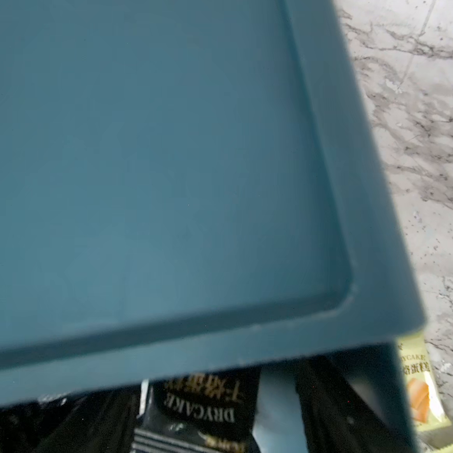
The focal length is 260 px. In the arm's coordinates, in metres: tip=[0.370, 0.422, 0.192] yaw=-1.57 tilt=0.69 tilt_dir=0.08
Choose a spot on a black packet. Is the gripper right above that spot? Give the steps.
Black packet: pixel (200, 406)
Going straight down, the gripper lands at: (216, 360)
Error right in the picture ≈ -0.007 m
Error up in the picture ≈ -0.015 m
Picture right, in the arm's axes = (cos(yaw), sin(yaw)) = (cos(-1.57), sin(-1.57)) = (0.001, -1.000)
Picture up, in the arm's axes = (-sin(yaw), cos(yaw)) = (1.000, 0.001)
Move = error right × picture right + error up × picture up = -0.007 × (0.001, -1.000) + (-0.015) × (1.000, 0.001) = (-0.015, 0.007) m
Target = tip + move = (0.370, 0.422) + (-0.015, 0.007) = (0.355, 0.429) m
Distance to move = √((-0.015)² + 0.007²) = 0.017 m
Lined up (within 0.02 m)? 0.017 < 0.02, so yes
